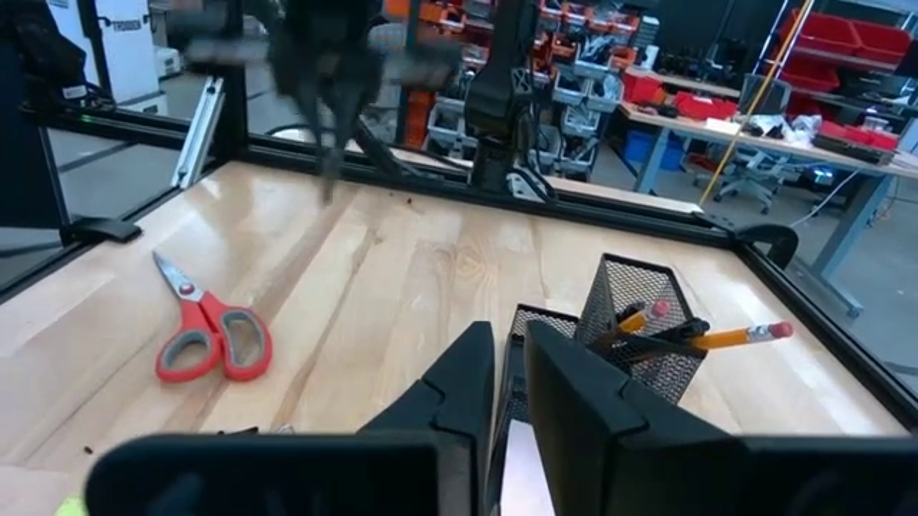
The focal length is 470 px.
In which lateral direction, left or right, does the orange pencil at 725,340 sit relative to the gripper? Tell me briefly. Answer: Right!
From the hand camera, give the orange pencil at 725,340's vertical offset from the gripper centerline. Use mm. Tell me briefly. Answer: Approximately 55 mm down.
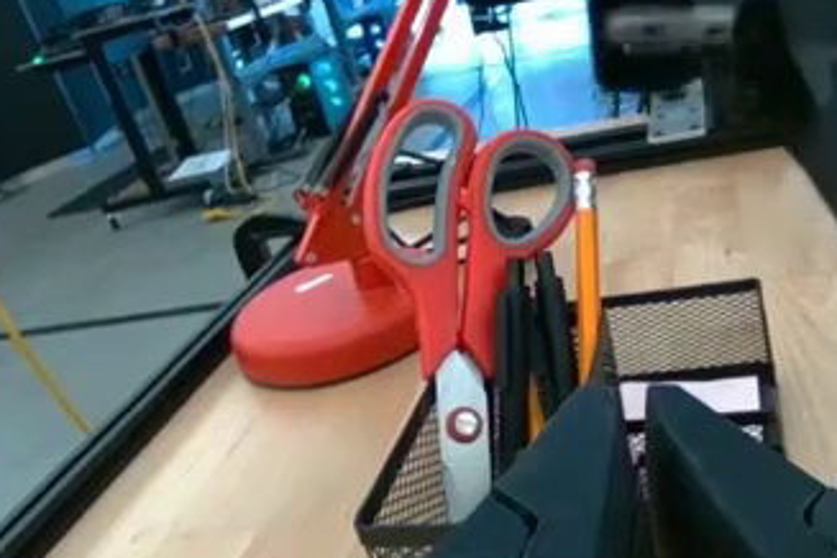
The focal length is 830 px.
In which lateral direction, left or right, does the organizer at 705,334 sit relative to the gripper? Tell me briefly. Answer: Right!
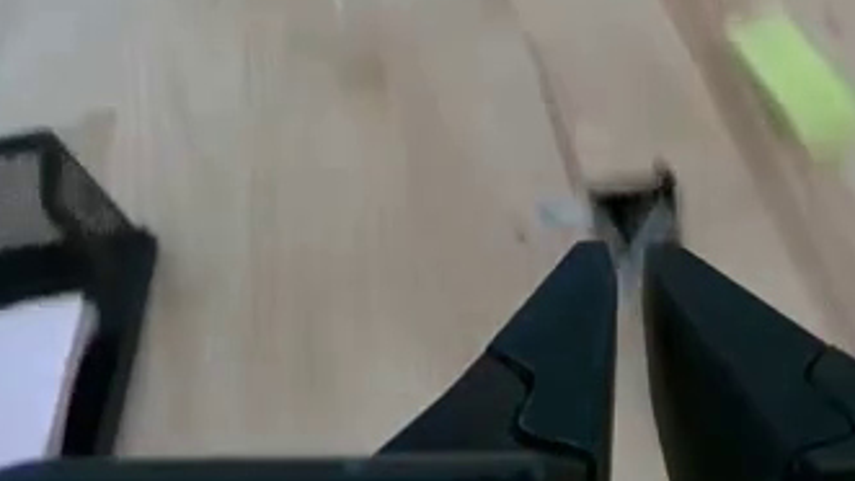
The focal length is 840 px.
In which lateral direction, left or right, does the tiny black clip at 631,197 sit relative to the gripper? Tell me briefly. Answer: Right!
